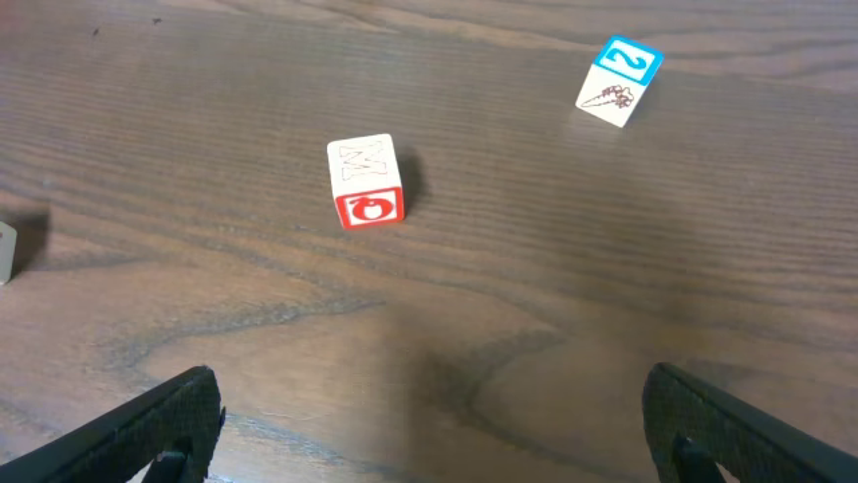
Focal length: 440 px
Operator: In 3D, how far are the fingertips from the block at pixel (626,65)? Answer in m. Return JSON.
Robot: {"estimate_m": 0.206}
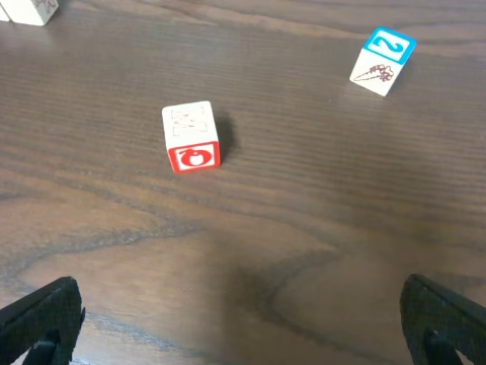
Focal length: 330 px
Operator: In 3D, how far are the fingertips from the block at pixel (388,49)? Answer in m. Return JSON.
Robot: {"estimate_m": 0.206}
